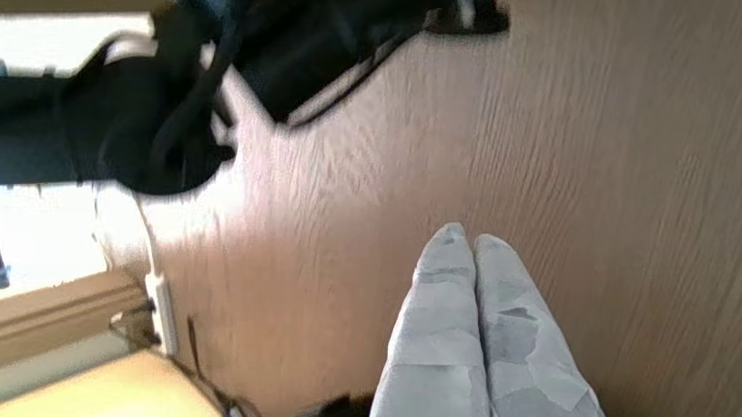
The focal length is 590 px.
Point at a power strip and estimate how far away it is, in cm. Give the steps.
Pixel: (154, 279)
Edges: (154, 273), (170, 356)
Size in pixels = √((170 - 154)² + (356 - 273)²) = 85 px
Physical size ≈ 20.3 cm
Depth = focal length · physical size / size in pixels = 590 · 20.3 / 85 = 140.9 cm
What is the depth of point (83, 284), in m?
1.476
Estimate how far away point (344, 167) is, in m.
0.764
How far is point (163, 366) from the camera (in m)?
1.420
